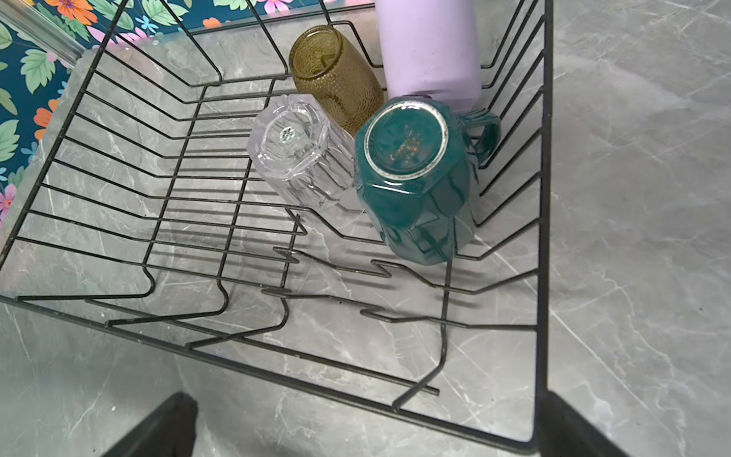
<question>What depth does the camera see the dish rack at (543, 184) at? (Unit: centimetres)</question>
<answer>I'd say 18.3 centimetres.</answer>
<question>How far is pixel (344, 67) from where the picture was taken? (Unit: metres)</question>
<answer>The depth is 0.271 metres.</answer>
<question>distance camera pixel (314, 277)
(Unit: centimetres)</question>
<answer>It's about 33.6 centimetres away.</answer>
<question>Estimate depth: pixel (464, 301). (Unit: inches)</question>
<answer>That's 11.3 inches.</answer>
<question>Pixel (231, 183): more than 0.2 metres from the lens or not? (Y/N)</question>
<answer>Y</answer>
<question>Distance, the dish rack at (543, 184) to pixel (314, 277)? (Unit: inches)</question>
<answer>Roughly 8.7 inches.</answer>
